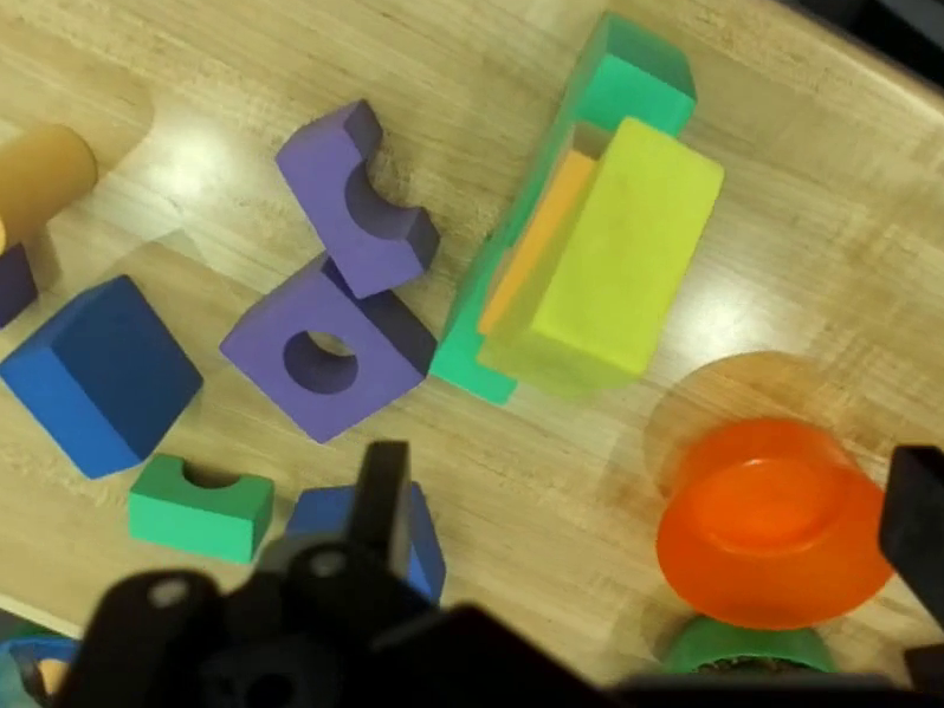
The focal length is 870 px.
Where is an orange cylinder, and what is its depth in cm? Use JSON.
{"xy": [13, 189], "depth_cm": 37.3}
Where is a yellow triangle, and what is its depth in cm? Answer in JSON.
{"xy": [634, 255], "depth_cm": 26.6}
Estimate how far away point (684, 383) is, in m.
0.451
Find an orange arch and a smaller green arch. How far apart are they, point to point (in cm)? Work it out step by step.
Orange arch: at (538, 242), depth ≈ 29.4 cm
Smaller green arch: at (204, 519), depth ≈ 50.5 cm
Gap in the image plane ≈ 22.3 cm
Depth gap = 50.5 - 29.4 = 21.1 cm
Total distance = √(gap in the image plane² + depth gap²) = √(22.3² + 21.1²) = 30.7 cm
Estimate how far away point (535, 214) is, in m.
0.292
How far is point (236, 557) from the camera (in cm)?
51.8
